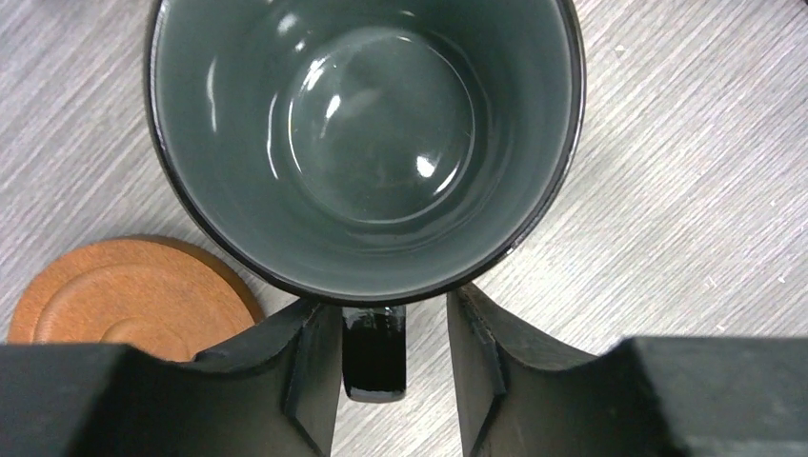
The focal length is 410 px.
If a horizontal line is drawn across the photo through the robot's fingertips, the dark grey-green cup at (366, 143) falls above it.
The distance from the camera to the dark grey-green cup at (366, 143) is 16 centimetres.
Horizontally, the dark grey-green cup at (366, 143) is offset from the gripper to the left.
